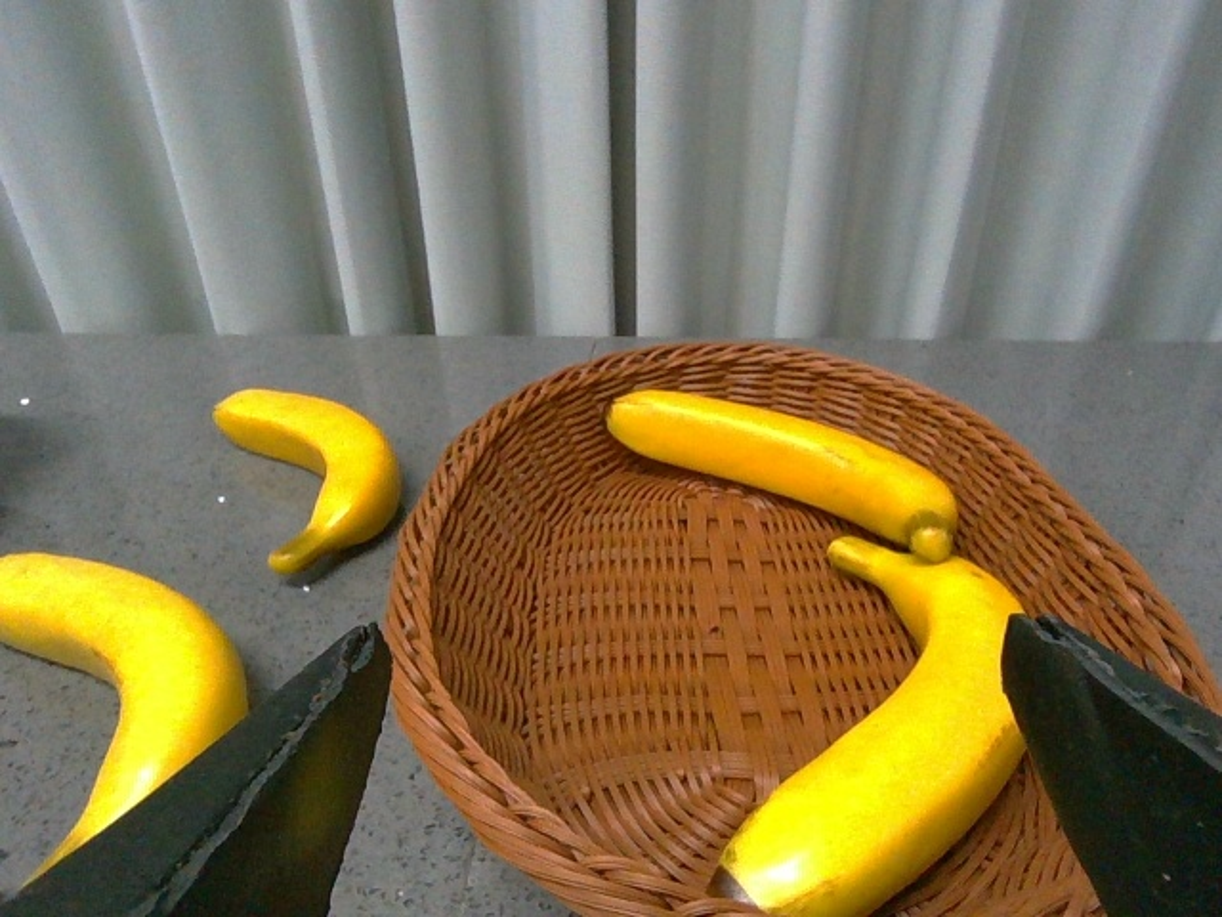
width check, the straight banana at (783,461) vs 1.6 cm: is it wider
yes

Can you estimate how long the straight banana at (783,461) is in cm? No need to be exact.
approximately 18 cm

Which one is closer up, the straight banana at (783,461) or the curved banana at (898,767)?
the curved banana

